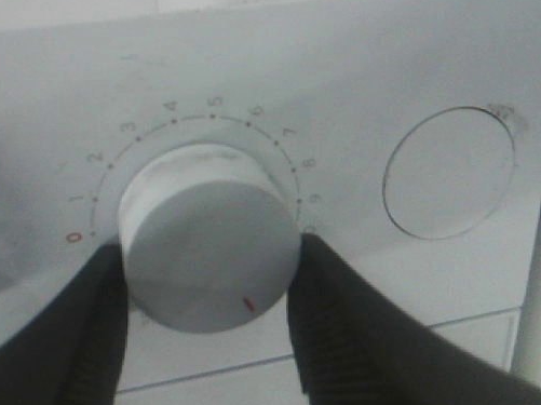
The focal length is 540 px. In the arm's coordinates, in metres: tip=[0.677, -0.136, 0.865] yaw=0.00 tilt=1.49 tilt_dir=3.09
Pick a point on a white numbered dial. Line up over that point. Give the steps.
White numbered dial: pixel (206, 228)
Where the gripper would land: (197, 278)
Offset right in the image ≈ 0.010 m
Offset up in the image ≈ 0.018 m
Image right, in the arm's axes = (cos(yaw), sin(yaw)) = (cos(0.00), sin(0.00)) = (1.000, 0.000)
Image up, in the arm's axes = (-sin(yaw), cos(yaw)) = (0.000, 1.000)
Move = offset right × image right + offset up × image up = 0.010 × (1.000, 0.000) + 0.018 × (0.000, 1.000) = (0.010, 0.018) m
Goal = tip + move = (0.677, -0.136) + (0.010, 0.018) = (0.687, -0.118) m
Distance to move = √(0.010² + 0.018²) = 0.021 m
Already lined up (within 0.02 m)? 0.021 ≥ 0.02, so no
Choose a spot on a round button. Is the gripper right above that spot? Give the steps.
Round button: pixel (449, 174)
Where the gripper would land: (197, 278)
Offset right in the image ≈ -0.010 m (as if seen from straight overhead; perspective puts the point's pixel right of the landing spot)
Offset up in the image ≈ 0.019 m
Image right, in the arm's axes = (cos(yaw), sin(yaw)) = (cos(0.00), sin(0.00)) = (1.000, 0.000)
Image up, in the arm's axes = (-sin(yaw), cos(yaw)) = (0.000, 1.000)
Move = offset right × image right + offset up × image up = -0.010 × (1.000, 0.000) + 0.019 × (0.000, 1.000) = (-0.010, 0.019) m
Goal = tip + move = (0.677, -0.136) + (-0.010, 0.019) = (0.667, -0.117) m
Distance to move = √((-0.010)² + 0.019²) = 0.021 m
Lined up (within 0.02 m)? 0.021 ≥ 0.02, so no
